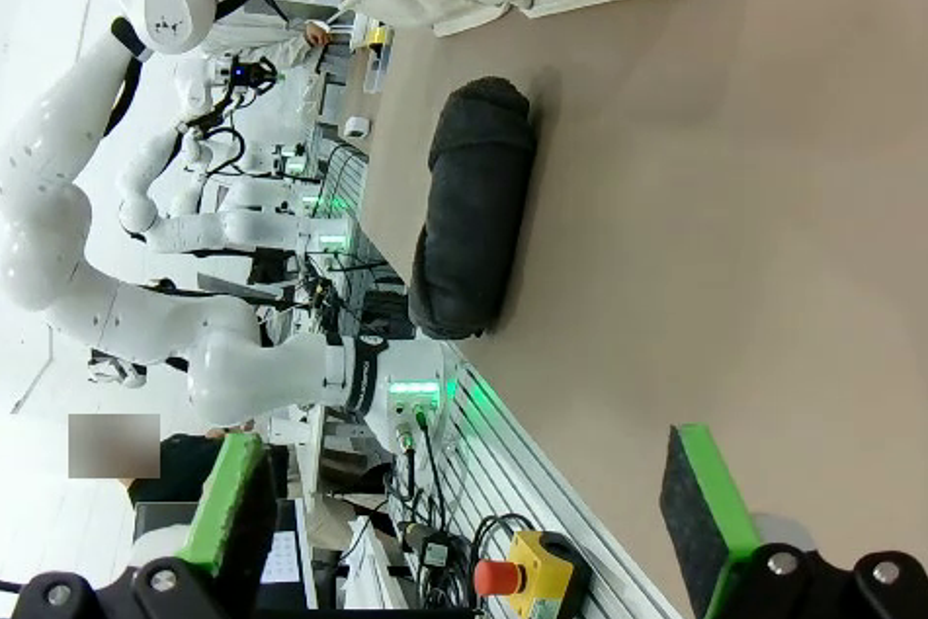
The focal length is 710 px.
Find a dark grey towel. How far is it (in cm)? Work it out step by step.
Position in the image: (481, 161)
Edges: (445, 339), (497, 79)
Apparent size = √((497 - 445)² + (339 - 79)²) = 265 px
Actual size ≈ 21.6 cm
Depth = focal length × actual size / apparent size = 710 × 21.6 / 265 = 57.9 cm
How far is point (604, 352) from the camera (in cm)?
43.0
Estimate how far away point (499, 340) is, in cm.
58.4
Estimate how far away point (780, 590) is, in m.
0.10
